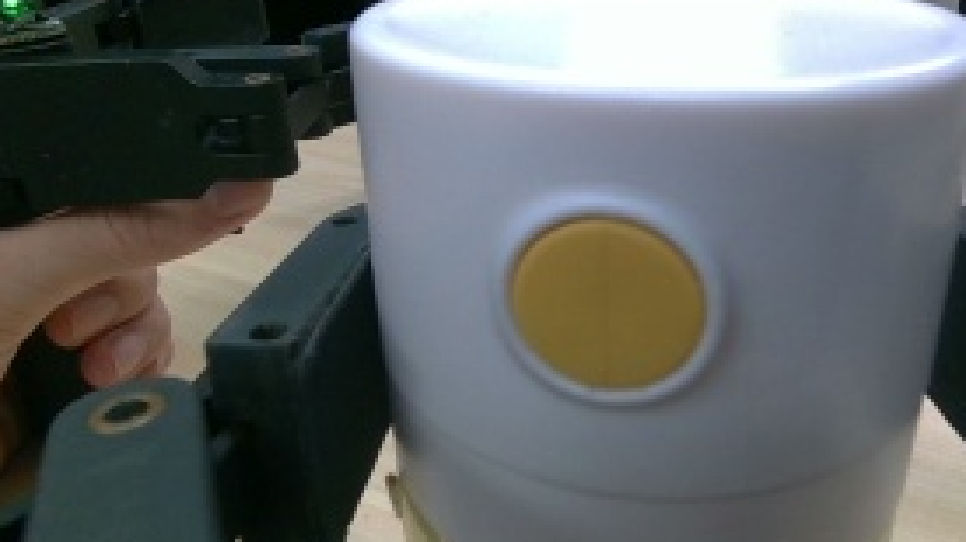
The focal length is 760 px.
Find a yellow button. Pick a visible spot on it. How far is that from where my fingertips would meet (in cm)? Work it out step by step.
Where the fingertips would meet: at (653, 241), depth ≈ 11.2 cm
Yellow button: at (607, 302), depth ≈ 5.9 cm
Forward = object depth - fingertip depth = 5.9 - 11.2 = -5.3 cm
Right of the fingertips ≈ -0.8 cm
Down from the fingertips ≈ 0.2 cm
Total distance = √(forward² + right² + down²) = √((-5.3)² + (-0.8)² + 0.2²) = 5.4 cm
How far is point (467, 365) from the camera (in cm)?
6.7
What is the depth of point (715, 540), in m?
0.068
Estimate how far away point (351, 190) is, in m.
0.362
